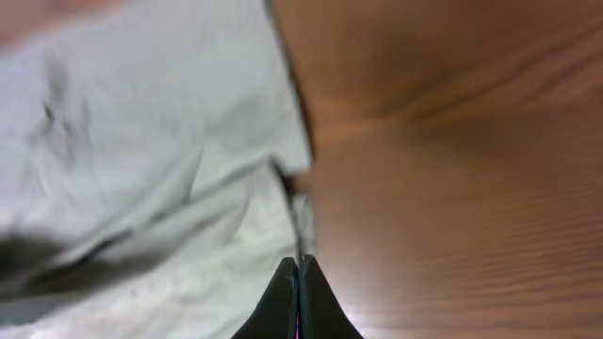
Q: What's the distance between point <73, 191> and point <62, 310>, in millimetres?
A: Somewhere around 130mm.
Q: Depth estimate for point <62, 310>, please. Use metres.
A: Approximately 0.331m.
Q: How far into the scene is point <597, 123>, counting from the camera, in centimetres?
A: 22.6cm.
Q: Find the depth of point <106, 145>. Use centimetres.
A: I'd say 34.1cm.
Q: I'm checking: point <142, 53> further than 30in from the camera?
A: no
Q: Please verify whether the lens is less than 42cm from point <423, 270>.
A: yes
